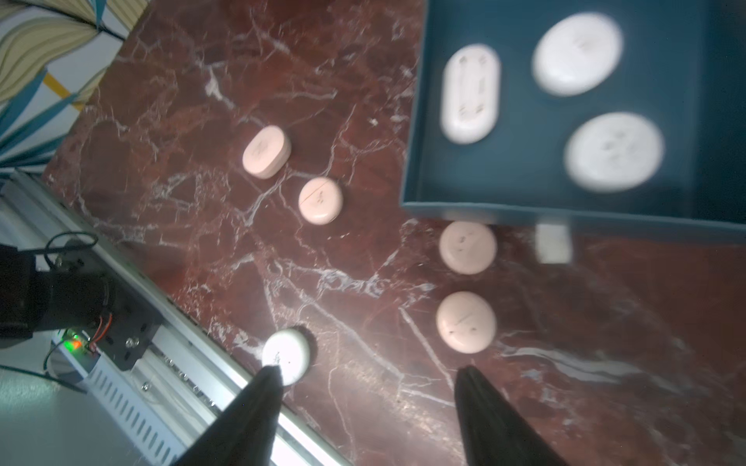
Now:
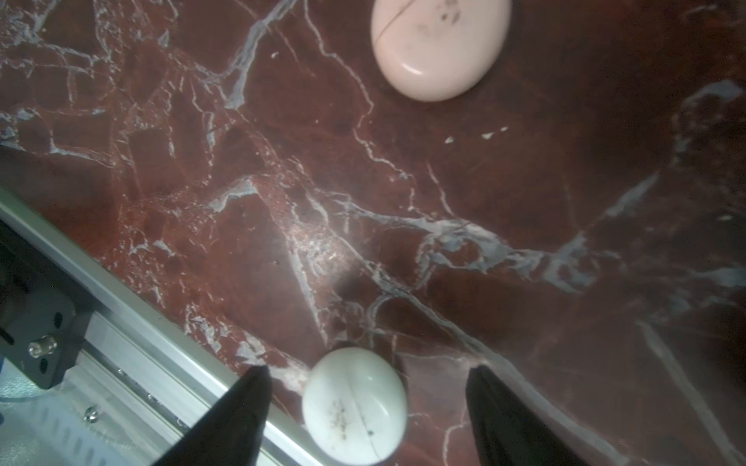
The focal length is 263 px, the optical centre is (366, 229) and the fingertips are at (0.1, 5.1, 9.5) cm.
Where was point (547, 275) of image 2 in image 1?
[366, 290]
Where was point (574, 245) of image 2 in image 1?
[374, 277]
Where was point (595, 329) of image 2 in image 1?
[384, 312]
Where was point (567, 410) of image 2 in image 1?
[378, 353]
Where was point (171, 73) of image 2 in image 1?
[223, 211]
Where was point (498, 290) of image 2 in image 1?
[348, 298]
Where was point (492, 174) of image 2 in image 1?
[344, 250]
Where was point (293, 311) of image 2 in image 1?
[263, 315]
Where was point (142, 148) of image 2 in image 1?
[204, 242]
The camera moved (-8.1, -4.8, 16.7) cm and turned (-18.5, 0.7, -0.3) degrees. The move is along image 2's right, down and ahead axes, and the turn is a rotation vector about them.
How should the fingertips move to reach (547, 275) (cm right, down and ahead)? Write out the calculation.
In image 1: (366, 290)
Lens distortion: small
With the camera's turn undone = (366, 290) rotated by (18.5, -0.7, 0.3) degrees = (363, 204)
Parallax in x = 363 - 547 = -184 px
Pixels from centre = 363 - 366 = -3 px
Depth = (focal length * move right - pixels from centre * move ahead) / parallax = (263 * (-8.1) - (-3) * 16.7) / (-184) = (-2130.3 - (-50.1)) / (-184) = -2080.2 / (-184) = 11.3 cm
Right of the camera = (x - centre x) * depth / focal length = (547 - 366) * 11.3 / 263 = 7.8 cm
Down from the camera = (y - centre y) * depth / focal length = (275 - 229) * 11.3 / 263 = 2.0 cm
Offset = (right, down, depth) - fingertips = (7.8, 2.0, 11.3) - (0.1, 5.1, 9.5) = (7.7, -3.1, 1.8) cm
Between the fingers? no
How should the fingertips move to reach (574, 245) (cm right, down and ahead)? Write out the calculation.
In image 1: (374, 277)
Lens distortion: small
With the camera's turn undone = (374, 277) rotated by (18.5, -0.7, 0.3) degrees = (371, 191)
Parallax in x = 371 - 574 = -203 px
Pixels from centre = 371 - 366 = 5 px
Depth = (focal length * move right - pixels from centre * move ahead) / parallax = (263 * (-8.1) - 5 * 16.7) / (-203) = (-2130.3 - 83.5) / (-203) = -2213.8 / (-203) = 10.9 cm
Right of the camera = (x - centre x) * depth / focal length = (574 - 366) * 10.9 / 263 = 8.6 cm
Down from the camera = (y - centre y) * depth / focal length = (245 - 229) * 10.9 / 263 = 0.7 cm
Offset = (right, down, depth) - fingertips = (8.6, 0.7, 10.9) - (0.1, 5.1, 9.5) = (8.5, -4.4, 1.4) cm
Between the fingers? no
